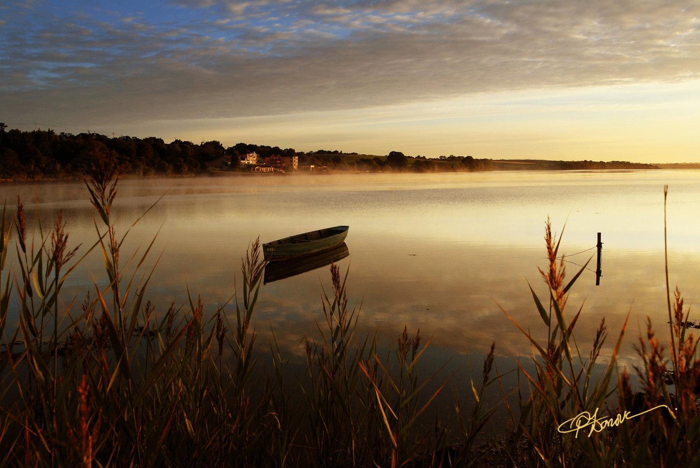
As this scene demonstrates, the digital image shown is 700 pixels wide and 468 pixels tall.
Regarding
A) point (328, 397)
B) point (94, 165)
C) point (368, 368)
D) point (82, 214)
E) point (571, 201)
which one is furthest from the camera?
point (571, 201)

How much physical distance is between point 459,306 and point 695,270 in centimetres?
933

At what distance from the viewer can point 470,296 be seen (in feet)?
45.4

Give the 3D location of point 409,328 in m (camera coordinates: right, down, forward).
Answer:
(1.28, 2.01, 10.58)

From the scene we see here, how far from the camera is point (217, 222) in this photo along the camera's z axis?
33.8 metres

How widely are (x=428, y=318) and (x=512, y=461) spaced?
8.76 meters

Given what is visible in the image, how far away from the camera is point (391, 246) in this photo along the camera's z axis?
23203 millimetres

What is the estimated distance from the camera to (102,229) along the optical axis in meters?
31.2

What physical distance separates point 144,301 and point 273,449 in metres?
10.8

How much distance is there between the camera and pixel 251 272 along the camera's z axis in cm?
294

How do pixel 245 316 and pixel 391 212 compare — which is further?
pixel 391 212

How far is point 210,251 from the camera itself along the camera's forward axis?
71.8 feet

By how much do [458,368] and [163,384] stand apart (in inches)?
212

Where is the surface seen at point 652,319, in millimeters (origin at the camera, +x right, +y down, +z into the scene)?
(6871, 1934, 11266)

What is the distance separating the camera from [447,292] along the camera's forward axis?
562 inches

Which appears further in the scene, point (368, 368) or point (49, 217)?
point (49, 217)

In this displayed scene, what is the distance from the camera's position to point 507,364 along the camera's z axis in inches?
343

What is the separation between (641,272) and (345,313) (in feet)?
54.9

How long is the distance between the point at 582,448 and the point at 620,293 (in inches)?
535

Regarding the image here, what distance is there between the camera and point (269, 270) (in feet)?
61.6

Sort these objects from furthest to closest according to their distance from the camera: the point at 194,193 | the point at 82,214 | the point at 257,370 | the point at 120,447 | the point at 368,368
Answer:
1. the point at 194,193
2. the point at 82,214
3. the point at 257,370
4. the point at 368,368
5. the point at 120,447

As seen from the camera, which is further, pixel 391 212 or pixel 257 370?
pixel 391 212

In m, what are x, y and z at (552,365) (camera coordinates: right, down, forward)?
(0.71, 0.46, 1.75)
